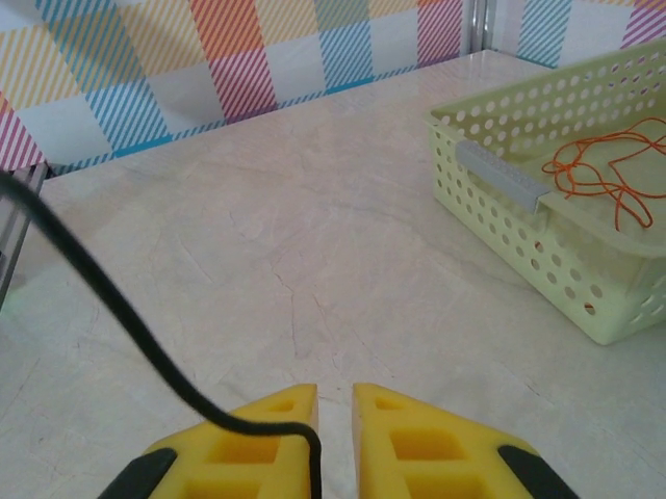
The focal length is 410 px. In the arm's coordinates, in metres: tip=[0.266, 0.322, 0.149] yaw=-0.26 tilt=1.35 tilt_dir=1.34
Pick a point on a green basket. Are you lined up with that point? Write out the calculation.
Green basket: pixel (602, 274)
Spot straight below the gripper: below the picture
Offset right in the picture ≈ 0.135 m
Offset up in the picture ≈ 0.108 m
Picture right, in the arm's axes = (cos(yaw), sin(yaw)) = (cos(-0.26), sin(-0.26)) = (0.966, -0.257)
Picture up, in the arm's axes = (-sin(yaw), cos(yaw)) = (0.257, 0.966)
Move = offset right * picture right + offset up * picture up = 0.135 * (0.966, -0.257) + 0.108 * (0.257, 0.966) = (0.158, 0.070) m
New position = tip + move = (0.266, 0.322) + (0.158, 0.070) = (0.424, 0.392) m
Length of the move = sqrt(0.158^2 + 0.070^2) = 0.173 m
Lined up (within 0.02 m)? 0.173 >= 0.02, so no
